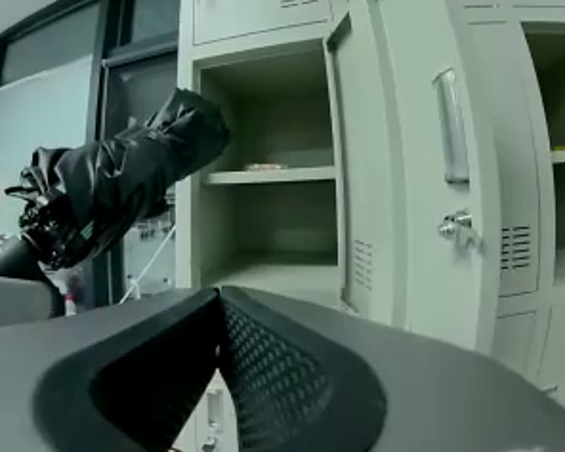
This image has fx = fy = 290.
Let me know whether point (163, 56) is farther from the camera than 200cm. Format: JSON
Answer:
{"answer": false}
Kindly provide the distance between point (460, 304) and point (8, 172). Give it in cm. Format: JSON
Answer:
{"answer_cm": 168.7}
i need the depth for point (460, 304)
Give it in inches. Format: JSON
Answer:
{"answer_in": 9.0}
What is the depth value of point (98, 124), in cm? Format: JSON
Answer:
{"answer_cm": 122.0}
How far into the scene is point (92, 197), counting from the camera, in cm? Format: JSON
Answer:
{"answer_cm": 16.0}
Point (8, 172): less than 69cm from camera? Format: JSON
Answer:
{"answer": false}
